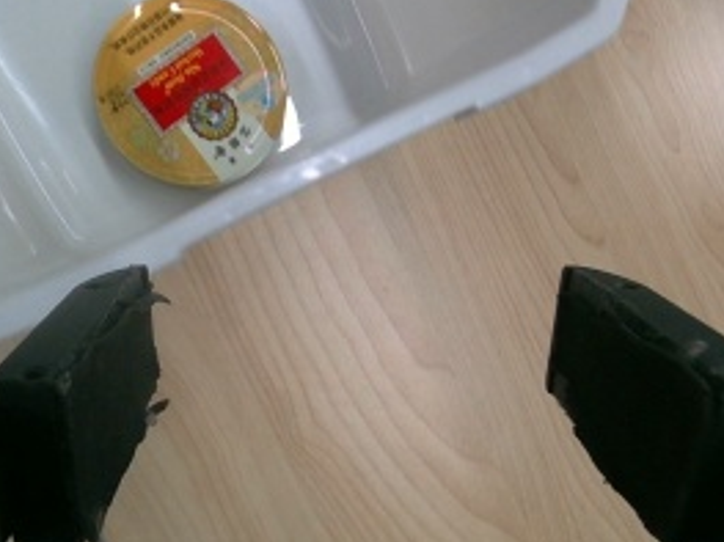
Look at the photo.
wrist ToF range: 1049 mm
The surface at <615, 72> and the surface at <6, 26>: which is further from the camera?

surface at <615, 72>

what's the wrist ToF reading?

1049 mm

Depth ordering question: the surface at <26, 265> in front of the surface at <362, 196> relative to the camera? Answer yes or no.

Yes

Estimate depth: the tin seen at <194, 86>. Use cm. Number only.

20.9

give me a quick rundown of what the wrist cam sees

A light wood-grain surface fills most of the view, with a white plastic tray across the top left holding a round gold tin. Two dark, worn gripper fingers are open at the bottom corners with nothing between them but the bare surface.

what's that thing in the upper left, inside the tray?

It's a round gold tin with a red label and a small round emblem on its lid.

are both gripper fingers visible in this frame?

Yes, one shows at the lower left and the other at the lower right.

Distance from camera to the surface at <469, 144>: does it exceed 15 centimetres? Answer yes or no.

Yes

